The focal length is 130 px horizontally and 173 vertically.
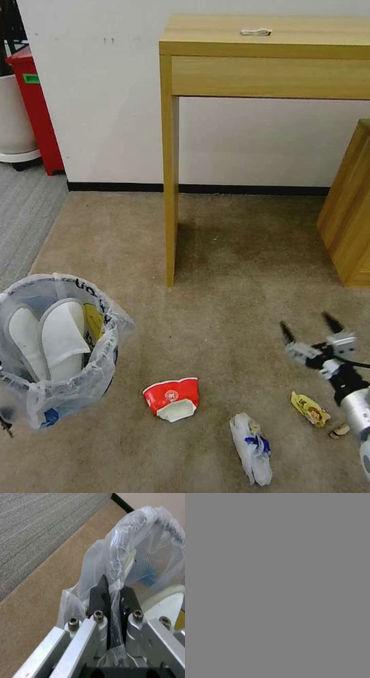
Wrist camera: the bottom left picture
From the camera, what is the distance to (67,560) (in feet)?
1.967

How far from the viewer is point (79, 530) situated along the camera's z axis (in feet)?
2.388

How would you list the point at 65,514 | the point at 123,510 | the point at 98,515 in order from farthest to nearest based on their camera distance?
the point at 123,510, the point at 98,515, the point at 65,514

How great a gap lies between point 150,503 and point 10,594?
101.6 cm

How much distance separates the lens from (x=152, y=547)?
0.555ft

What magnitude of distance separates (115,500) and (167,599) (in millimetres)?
1050

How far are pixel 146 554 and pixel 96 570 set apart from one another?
0.259 feet

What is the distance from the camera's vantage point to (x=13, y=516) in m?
0.610

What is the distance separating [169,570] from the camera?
7.38 inches

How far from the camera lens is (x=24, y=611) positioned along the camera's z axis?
44.3 centimetres

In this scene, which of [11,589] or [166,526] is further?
[11,589]

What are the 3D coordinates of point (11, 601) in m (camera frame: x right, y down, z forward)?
(-0.284, 0.041, 0.442)

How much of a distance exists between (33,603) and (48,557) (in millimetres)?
180

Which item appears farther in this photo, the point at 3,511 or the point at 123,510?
the point at 123,510

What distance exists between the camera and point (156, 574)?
0.193 m

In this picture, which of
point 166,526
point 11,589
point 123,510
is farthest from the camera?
point 123,510

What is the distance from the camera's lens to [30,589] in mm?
482

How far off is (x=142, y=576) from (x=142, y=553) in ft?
0.111

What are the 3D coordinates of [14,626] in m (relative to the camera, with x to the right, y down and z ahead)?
(-0.254, 0.101, 0.412)

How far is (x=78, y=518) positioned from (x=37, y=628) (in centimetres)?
56.0

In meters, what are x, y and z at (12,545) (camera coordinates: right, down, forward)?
(-0.343, -0.128, 0.542)

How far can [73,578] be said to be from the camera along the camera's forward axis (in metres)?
0.570

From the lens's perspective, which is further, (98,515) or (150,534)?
(98,515)
